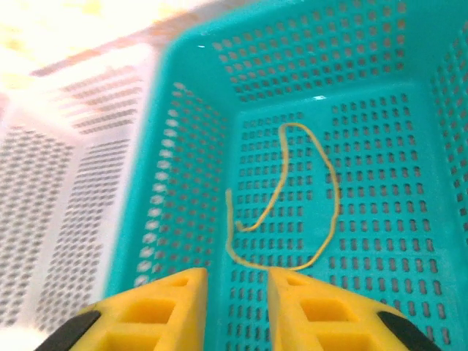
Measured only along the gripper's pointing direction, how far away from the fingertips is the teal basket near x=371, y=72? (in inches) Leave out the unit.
8.7
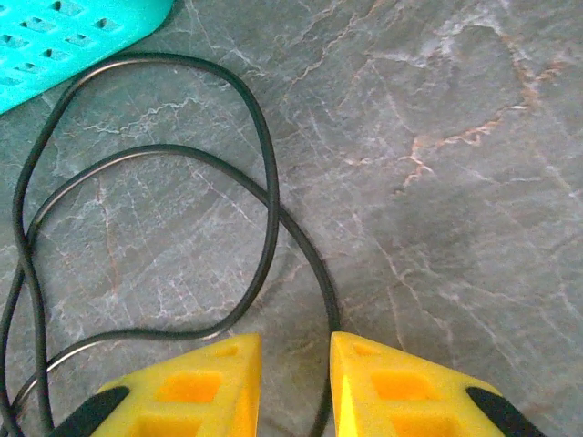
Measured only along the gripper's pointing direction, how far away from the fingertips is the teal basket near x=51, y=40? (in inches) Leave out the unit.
1.8
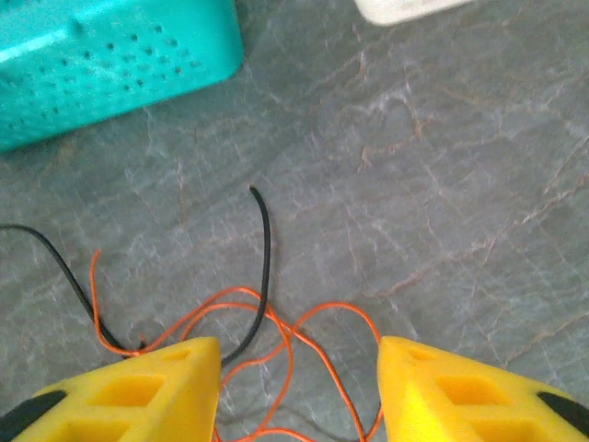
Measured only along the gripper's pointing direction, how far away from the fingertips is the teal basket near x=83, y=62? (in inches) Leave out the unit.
3.9
